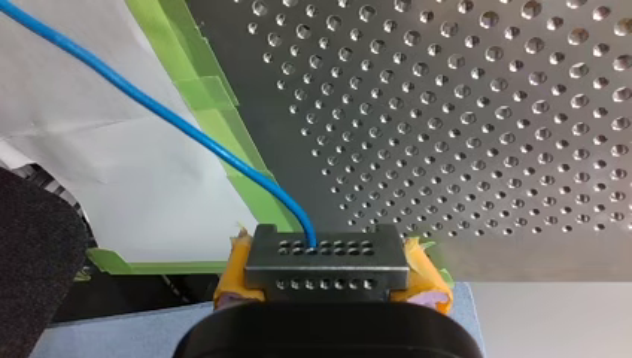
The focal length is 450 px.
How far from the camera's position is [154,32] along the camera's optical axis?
296 millimetres

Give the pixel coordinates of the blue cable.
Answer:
(170,121)

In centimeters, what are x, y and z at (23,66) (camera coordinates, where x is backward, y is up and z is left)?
(-37.3, 10.4, 24.5)

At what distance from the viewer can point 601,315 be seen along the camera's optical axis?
1.311 ft

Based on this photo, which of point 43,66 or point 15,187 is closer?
point 43,66

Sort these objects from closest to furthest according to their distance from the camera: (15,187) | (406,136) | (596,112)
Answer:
(596,112), (406,136), (15,187)

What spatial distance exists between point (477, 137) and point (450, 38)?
7.2cm

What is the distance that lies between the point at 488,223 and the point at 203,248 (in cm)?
30.0

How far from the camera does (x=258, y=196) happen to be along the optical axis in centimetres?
39.2

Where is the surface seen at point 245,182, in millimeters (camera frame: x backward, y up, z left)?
(-383, 8, 62)

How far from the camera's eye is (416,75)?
26.8cm

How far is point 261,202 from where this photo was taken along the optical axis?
0.40 m

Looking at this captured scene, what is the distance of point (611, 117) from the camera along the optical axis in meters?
0.26

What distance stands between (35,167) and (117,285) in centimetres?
38.4

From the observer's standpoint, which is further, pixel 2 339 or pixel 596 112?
pixel 2 339

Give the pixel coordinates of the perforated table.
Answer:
(483, 112)

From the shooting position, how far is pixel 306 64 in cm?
28.2

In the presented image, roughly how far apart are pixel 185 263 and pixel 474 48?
41.1 centimetres

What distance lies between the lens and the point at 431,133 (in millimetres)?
295
